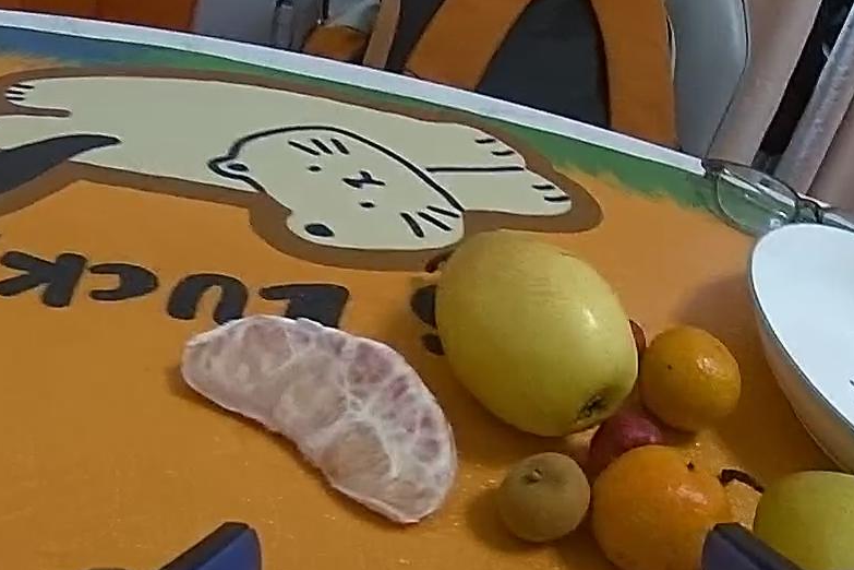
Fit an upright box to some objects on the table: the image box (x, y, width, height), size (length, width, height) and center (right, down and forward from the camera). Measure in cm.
small brown fruit: [496, 452, 95, 91]; [2.6, 1.7, 2.5]; [3.3, 6.6, 23.5] cm
peeled pomelo segment: [181, 316, 276, 207]; [9.3, 3.8, 2.3]; [-3.2, 3.8, 25.1] cm

